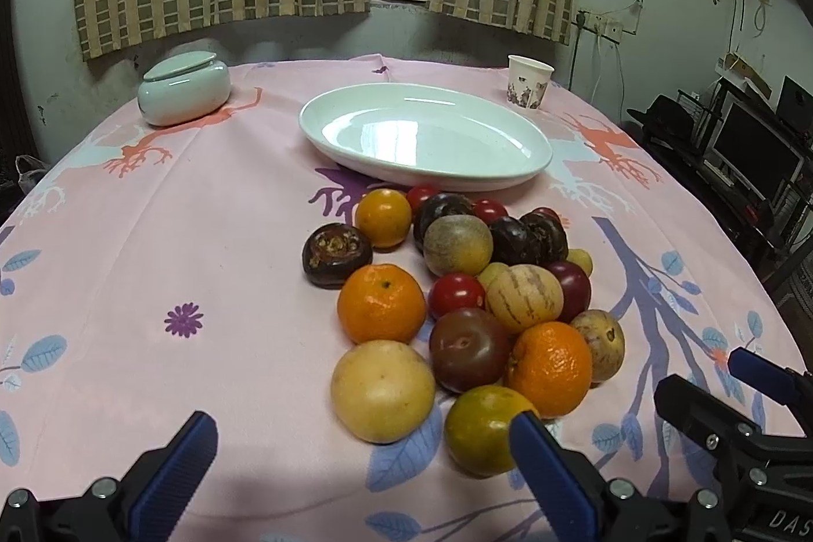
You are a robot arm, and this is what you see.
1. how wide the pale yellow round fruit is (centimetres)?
~4.5 centimeters
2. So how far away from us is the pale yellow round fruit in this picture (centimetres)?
~14.1 centimeters
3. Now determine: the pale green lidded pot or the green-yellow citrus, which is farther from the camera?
the pale green lidded pot
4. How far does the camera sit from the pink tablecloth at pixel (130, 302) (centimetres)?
~20.0 centimeters
